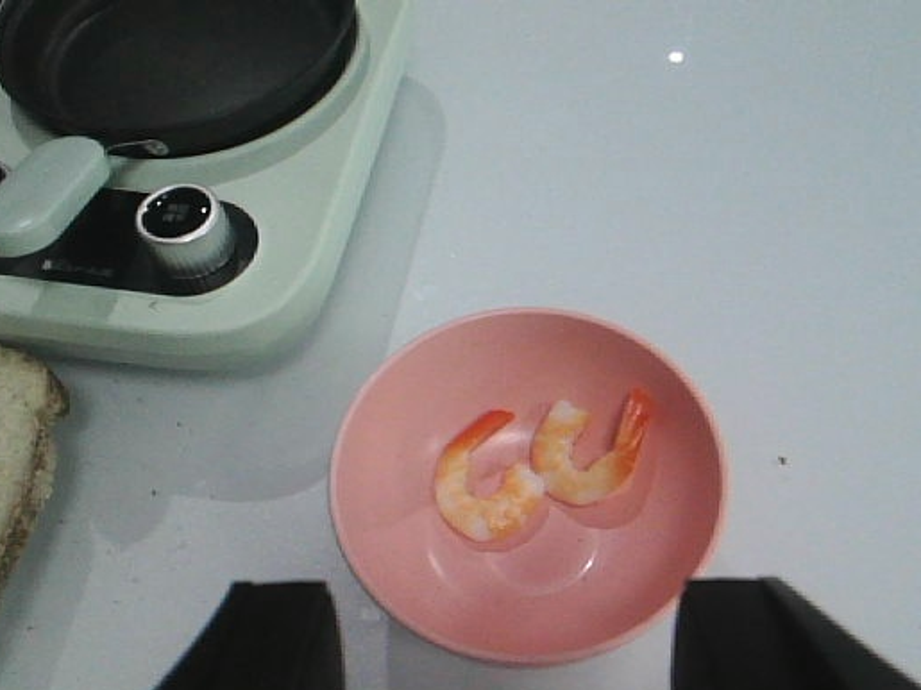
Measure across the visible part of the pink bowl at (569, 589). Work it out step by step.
Actual span ≈ 13.2 cm
Edges: (331, 487), (723, 487)
Apparent span = 723 − 331 = 392 px
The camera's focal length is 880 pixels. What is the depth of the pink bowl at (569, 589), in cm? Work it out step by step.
Distance from the camera = focal length × actual span ÷ apparent span = 880 × 13.2 ÷ 392 = 29.6 cm
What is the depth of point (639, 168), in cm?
45.1
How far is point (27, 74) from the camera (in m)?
0.405
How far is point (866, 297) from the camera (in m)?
0.401
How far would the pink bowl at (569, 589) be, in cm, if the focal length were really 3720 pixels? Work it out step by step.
Distance from the camera = focal length × actual span ÷ apparent span = 3720 × 13.2 ÷ 392 = 125.3 cm
